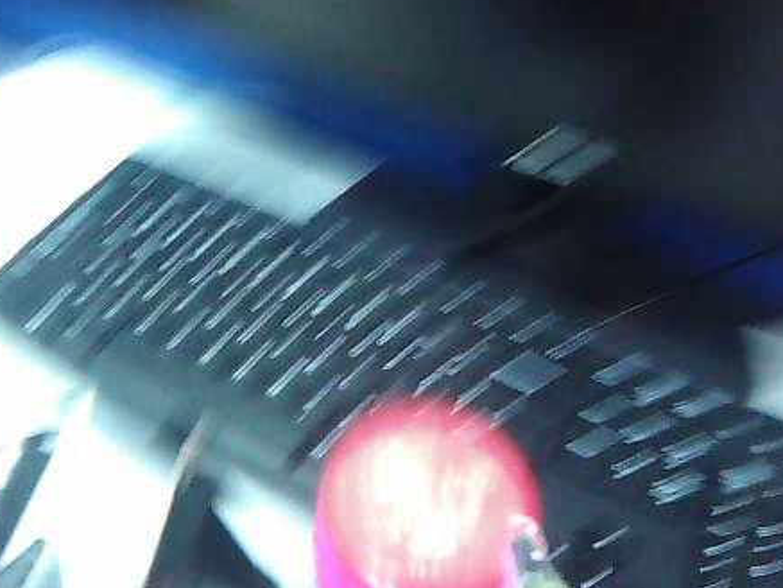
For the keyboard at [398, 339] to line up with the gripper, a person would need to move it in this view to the left.
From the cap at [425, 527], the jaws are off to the left as seen in the photo.
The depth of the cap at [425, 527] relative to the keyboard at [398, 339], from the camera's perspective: closer.
